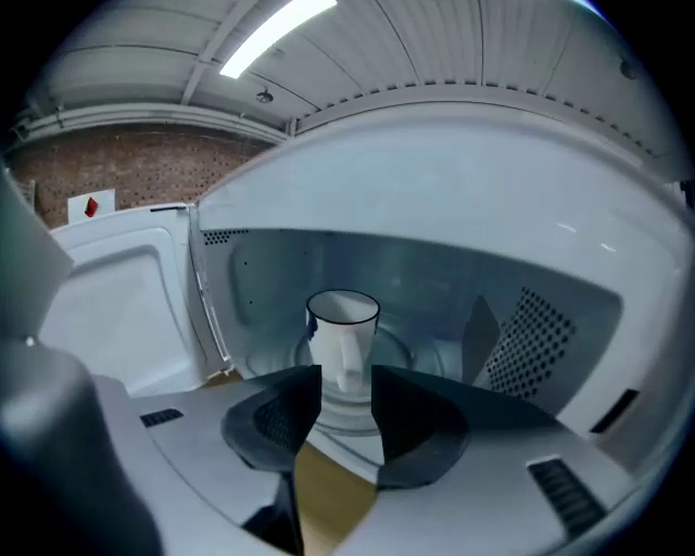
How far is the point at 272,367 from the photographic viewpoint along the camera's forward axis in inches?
8.20

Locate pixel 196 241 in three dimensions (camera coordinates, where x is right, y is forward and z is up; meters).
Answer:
(-0.179, 0.156, 0.053)

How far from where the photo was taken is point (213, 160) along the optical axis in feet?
5.659

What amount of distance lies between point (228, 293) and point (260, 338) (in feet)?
0.300

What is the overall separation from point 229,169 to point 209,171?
13.17 inches

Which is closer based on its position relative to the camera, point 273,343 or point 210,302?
point 210,302

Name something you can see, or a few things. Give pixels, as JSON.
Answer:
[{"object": "glass turntable", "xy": [404, 354]}, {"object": "white ceramic cup", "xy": [343, 327]}]

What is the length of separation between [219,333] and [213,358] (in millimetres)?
46

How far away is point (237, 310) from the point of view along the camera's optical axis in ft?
0.772

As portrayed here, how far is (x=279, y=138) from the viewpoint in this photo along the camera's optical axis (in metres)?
2.161

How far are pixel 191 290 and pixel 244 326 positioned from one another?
4.10 inches

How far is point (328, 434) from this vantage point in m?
0.129

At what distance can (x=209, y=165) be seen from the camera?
1710mm

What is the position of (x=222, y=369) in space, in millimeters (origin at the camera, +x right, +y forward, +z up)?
(-201, 218, -138)

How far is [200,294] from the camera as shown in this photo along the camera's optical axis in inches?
7.07

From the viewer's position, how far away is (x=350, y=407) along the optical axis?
0.533 ft
